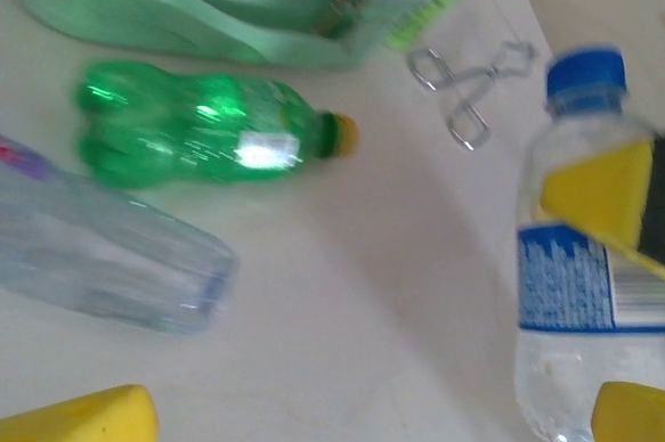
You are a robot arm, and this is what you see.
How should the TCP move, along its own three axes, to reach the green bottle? left 8.4 cm, up 2.8 cm, forward 14.5 cm
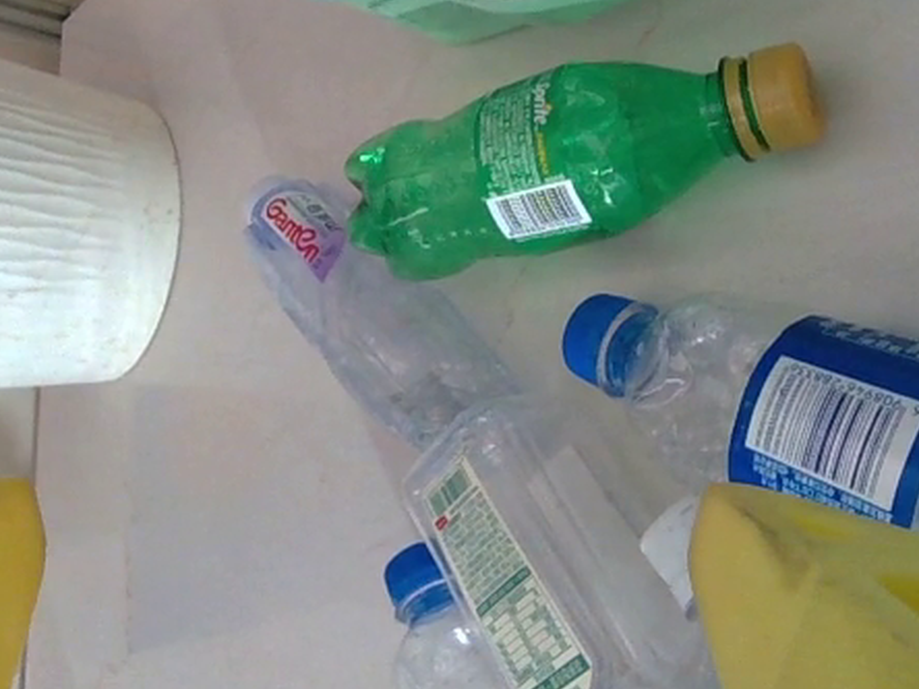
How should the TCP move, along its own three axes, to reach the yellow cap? right 11.5 cm, up 0.4 cm, forward 14.7 cm
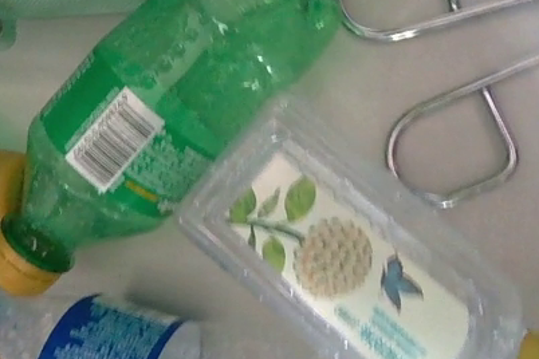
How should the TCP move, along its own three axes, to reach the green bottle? left 2.7 cm, up 1.2 cm, forward 8.8 cm
